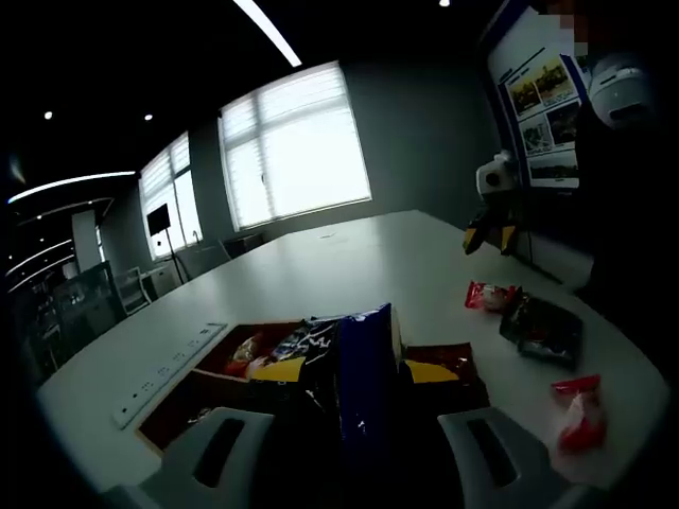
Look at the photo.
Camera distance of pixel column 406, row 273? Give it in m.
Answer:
I'd estimate 0.434m.
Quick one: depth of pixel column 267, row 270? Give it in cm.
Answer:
Roughly 71.2cm from the viewpoint.
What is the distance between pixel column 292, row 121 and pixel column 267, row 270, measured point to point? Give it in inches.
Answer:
I get 85.6in.
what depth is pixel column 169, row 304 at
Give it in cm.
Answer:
The camera is 54.5cm from pixel column 169, row 304.
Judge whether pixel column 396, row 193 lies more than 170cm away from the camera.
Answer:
Yes
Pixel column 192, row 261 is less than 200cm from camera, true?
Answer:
No
